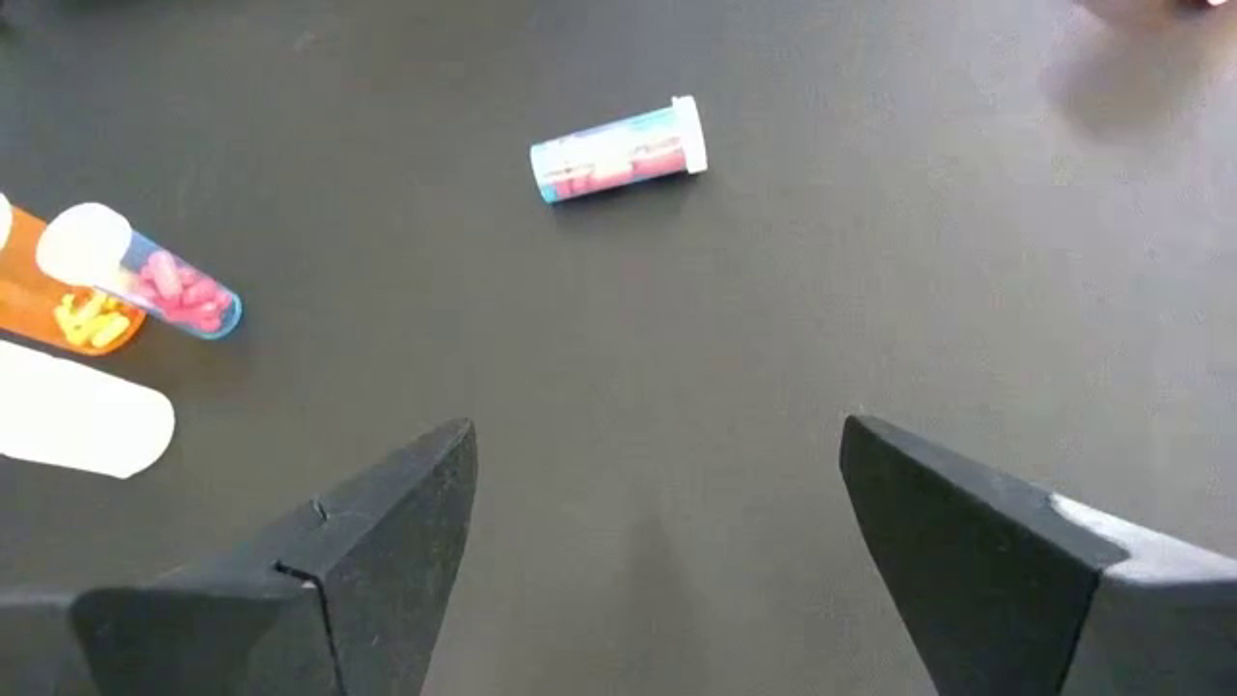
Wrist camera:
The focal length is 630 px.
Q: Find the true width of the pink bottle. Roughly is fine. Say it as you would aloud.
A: Two centimetres
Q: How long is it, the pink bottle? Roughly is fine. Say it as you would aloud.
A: Six centimetres
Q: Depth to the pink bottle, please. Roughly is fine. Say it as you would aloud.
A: Twenty-three centimetres
